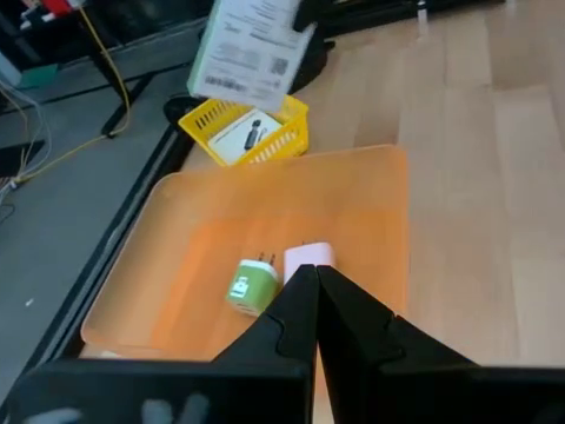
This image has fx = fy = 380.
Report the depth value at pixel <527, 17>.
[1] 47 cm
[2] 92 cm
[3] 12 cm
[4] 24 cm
1
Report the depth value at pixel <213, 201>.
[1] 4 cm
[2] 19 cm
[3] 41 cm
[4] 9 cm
3
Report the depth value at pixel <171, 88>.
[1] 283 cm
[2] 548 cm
1
